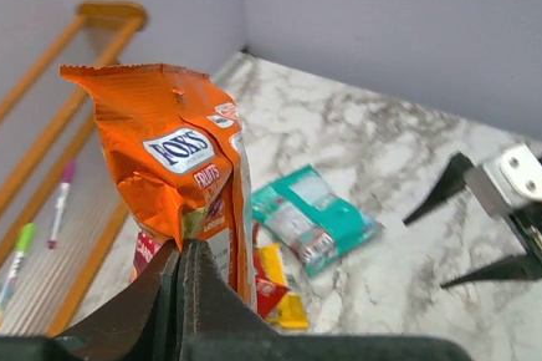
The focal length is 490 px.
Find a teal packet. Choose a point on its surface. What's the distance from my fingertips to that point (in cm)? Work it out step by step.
Where the fingertips would meet: pixel (183, 250), depth ≈ 14.9 cm
Teal packet: pixel (297, 207), depth ≈ 72.7 cm
Forward = object depth - fingertip depth = 72.7 - 14.9 = 57.8 cm
Right of the fingertips ≈ 14.2 cm
Down from the fingertips ≈ 0.8 cm
Total distance = sqrt(forward^2 + right^2 + down^2) = sqrt(57.8^2 + 14.2^2 + 0.8^2) = 59.5 cm
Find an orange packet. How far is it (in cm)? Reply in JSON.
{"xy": [168, 126], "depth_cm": 14.8}
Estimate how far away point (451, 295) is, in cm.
63.8
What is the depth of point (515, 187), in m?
0.344
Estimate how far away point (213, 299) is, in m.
0.095
